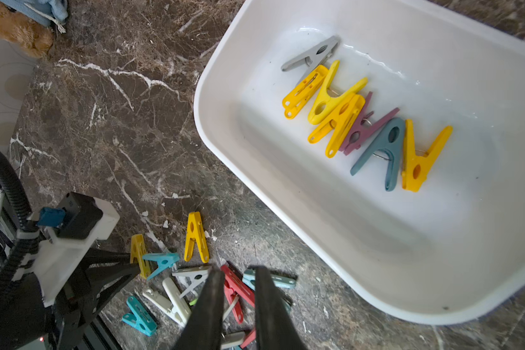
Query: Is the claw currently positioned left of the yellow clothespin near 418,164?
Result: Yes
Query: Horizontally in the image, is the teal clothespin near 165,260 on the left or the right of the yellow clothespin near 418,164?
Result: Left
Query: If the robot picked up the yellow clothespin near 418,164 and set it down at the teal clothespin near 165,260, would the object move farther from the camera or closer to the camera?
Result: Farther
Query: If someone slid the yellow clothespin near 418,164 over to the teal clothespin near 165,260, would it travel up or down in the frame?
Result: Down
